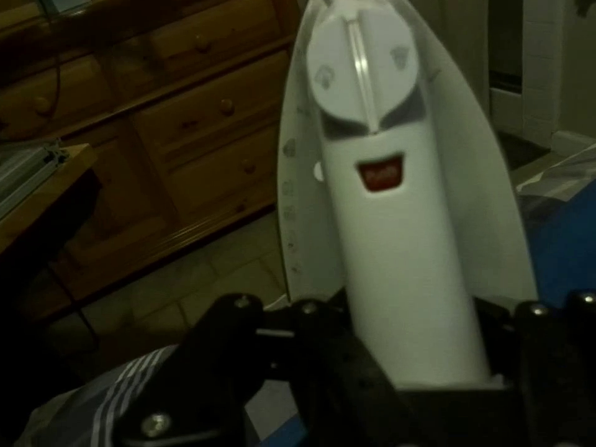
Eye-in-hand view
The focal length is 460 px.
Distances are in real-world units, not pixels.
The estimated distance from pixel (x=473, y=25) to pixel (x=511, y=321) is 5.8 feet.
The estimated distance from pixel (x=546, y=53) to the gripped iron at (x=395, y=242) is 5.4 feet.
The estimated distance from pixel (x=36, y=77) to pixel (x=345, y=138) is 4.5 feet.
The estimated distance from pixel (x=86, y=50) to pixel (x=170, y=149) is 1.2 feet.
In this image, the depth of the gripped iron at (x=395, y=242) is roughly 0.4 feet.
The camera is separated from pixel (x=86, y=50) by 4.1 feet.
Pixel (x=345, y=138) and pixel (x=170, y=149) differ in depth, and the closer of them is pixel (x=345, y=138).
